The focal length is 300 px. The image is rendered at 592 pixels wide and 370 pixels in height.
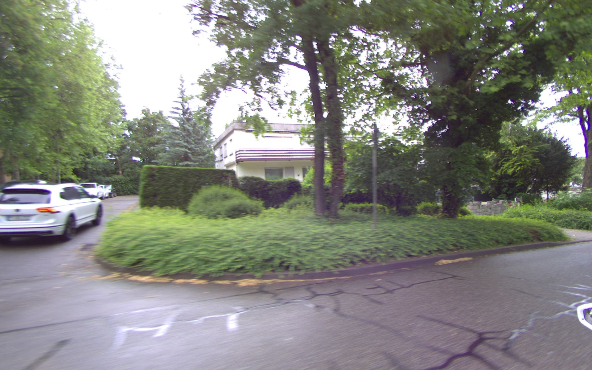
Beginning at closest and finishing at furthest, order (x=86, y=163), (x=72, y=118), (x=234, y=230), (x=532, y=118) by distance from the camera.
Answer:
(x=234, y=230), (x=532, y=118), (x=72, y=118), (x=86, y=163)

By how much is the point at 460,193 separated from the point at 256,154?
65.4 ft

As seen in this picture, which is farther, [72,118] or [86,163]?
[86,163]

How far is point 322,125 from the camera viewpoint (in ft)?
27.5

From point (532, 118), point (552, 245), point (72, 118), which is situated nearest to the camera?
point (552, 245)

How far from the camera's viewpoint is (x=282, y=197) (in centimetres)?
1529

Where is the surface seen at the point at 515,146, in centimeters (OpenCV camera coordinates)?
(1608, -288, 2241)

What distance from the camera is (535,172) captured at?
24.3 metres

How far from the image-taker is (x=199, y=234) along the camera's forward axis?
6147 millimetres

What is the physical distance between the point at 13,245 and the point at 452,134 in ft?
46.7

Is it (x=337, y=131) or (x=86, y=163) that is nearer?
(x=337, y=131)

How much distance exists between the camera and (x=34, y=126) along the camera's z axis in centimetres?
2128

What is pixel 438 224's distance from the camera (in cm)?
854

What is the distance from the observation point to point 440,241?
8.01m

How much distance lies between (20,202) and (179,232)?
5008 mm

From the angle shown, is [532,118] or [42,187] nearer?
[42,187]

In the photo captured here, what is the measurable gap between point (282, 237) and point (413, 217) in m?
5.40

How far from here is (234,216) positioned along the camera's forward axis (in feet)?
30.4

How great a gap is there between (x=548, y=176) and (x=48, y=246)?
113 ft

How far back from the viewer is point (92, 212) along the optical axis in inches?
441

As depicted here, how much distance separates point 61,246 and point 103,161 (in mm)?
44032

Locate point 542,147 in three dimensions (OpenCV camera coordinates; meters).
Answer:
(19.68, -3.08, 24.49)

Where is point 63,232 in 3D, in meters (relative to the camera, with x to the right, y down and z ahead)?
(-6.91, 1.29, 8.96)
